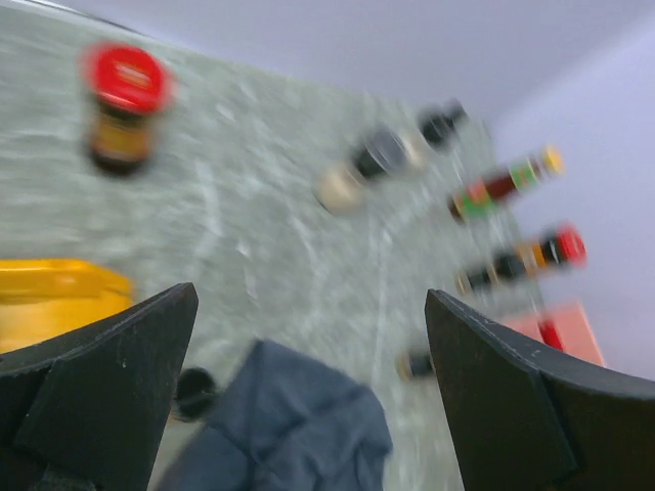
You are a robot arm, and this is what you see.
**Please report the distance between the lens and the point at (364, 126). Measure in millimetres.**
676 millimetres.

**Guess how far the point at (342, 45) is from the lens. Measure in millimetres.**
600 millimetres.

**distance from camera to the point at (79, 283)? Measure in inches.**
13 inches.

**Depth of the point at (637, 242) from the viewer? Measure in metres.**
0.68 metres.

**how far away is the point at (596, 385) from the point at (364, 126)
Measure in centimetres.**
65 centimetres.

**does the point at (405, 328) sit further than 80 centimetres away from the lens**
No.

